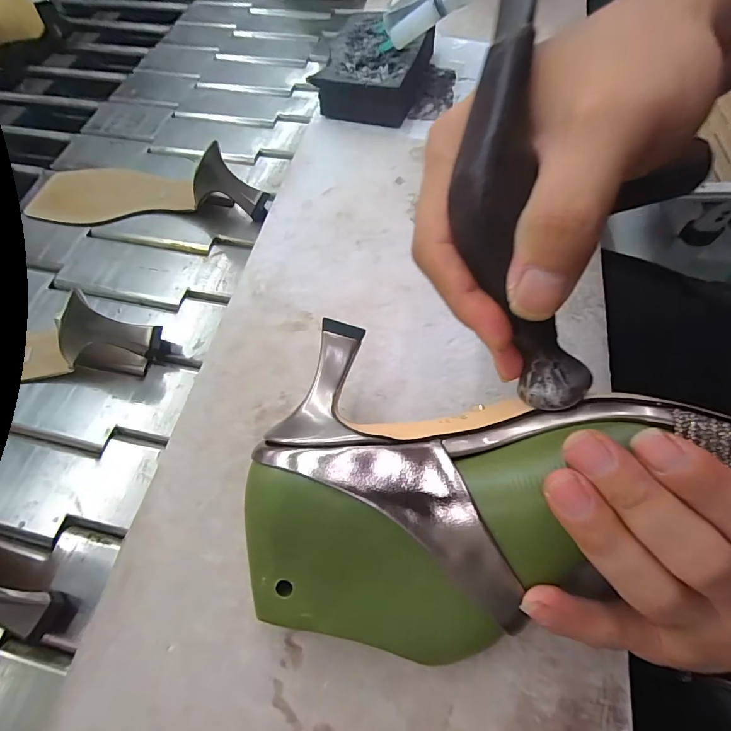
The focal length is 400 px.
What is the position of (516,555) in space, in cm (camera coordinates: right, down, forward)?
(6.0, 7.6, 16.1)

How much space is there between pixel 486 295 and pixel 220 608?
191 millimetres

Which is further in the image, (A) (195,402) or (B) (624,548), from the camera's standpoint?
(A) (195,402)

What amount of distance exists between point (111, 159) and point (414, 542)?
1.679 feet

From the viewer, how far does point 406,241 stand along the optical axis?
0.978ft

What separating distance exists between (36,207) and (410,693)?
513 millimetres

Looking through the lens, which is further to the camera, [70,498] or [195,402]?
[70,498]

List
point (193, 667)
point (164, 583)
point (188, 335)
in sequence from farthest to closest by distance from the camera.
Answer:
point (188, 335) → point (164, 583) → point (193, 667)

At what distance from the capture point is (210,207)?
0.399 meters

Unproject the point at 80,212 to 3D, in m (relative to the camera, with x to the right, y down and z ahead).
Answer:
(-0.279, -0.150, 0.394)

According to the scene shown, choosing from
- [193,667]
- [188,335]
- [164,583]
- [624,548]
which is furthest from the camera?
[188,335]

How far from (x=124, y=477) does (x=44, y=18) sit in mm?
623

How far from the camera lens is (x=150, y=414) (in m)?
0.299

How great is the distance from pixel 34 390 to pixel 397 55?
407 millimetres

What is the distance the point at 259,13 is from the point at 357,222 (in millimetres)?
516

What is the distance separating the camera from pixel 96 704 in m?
0.181

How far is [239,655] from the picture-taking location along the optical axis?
18.6 centimetres

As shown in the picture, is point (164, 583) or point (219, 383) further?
point (219, 383)

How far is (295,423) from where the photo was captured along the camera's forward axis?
0.180 m

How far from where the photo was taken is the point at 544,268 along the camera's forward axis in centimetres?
12.9

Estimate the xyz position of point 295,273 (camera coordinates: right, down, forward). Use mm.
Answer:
(-50, -66, 287)

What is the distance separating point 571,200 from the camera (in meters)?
0.120

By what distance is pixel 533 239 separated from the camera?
12.7cm
